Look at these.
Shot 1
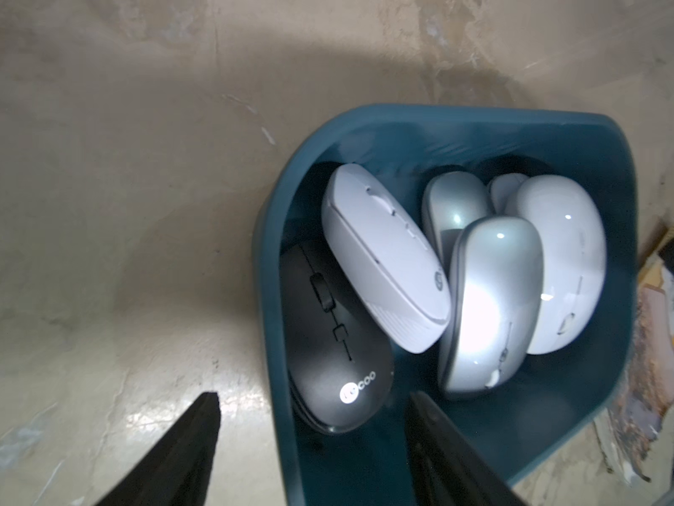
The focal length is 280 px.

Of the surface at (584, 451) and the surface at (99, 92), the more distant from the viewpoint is the surface at (584, 451).
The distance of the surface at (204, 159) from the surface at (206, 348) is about 0.082m.
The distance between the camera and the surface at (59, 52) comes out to 0.096m.
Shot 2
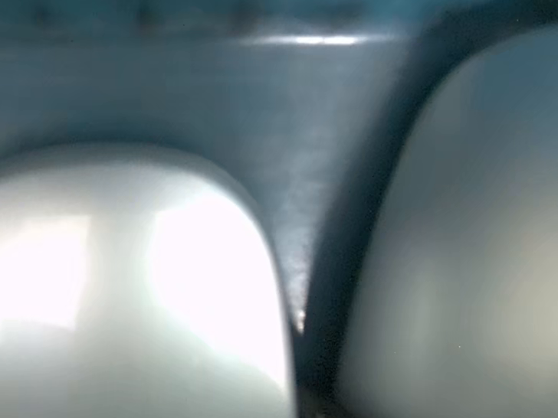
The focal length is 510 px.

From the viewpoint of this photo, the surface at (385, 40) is 0.087m away.
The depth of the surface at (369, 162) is 0.093m.
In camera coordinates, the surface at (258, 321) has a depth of 0.081m.
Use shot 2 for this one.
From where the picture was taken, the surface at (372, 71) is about 0.088m away.
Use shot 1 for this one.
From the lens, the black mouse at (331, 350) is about 0.119m away.
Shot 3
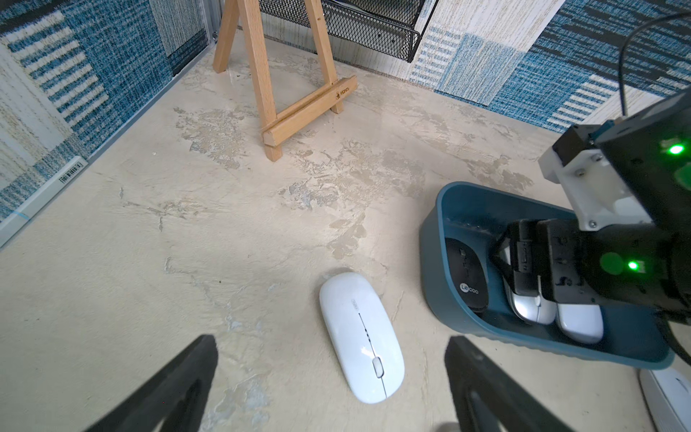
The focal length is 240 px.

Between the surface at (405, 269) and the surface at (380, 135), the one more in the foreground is the surface at (405, 269).
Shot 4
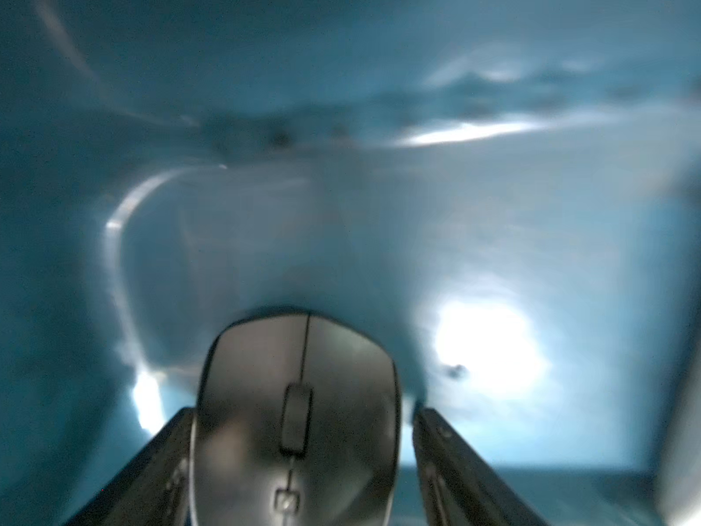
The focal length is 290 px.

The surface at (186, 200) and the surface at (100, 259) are 0.033m apart.
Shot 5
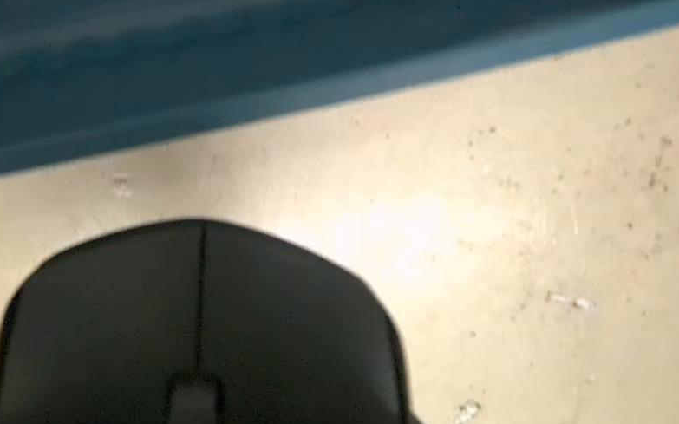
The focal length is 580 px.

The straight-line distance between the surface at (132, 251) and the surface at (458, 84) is 0.128m.
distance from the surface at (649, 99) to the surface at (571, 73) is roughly 0.026m
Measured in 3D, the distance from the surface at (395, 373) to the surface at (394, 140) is 0.106m.
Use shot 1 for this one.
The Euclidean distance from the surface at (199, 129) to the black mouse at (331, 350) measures 0.108m.
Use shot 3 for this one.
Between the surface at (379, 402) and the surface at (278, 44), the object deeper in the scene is the surface at (278, 44).
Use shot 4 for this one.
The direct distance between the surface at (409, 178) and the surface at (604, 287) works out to 0.058m.
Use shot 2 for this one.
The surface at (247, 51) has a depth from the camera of 0.081m.
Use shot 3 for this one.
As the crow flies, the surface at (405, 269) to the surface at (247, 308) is 0.181m.
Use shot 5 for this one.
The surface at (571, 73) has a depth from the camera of 0.190m.
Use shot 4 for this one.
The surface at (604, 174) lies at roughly 0.078m from the camera.
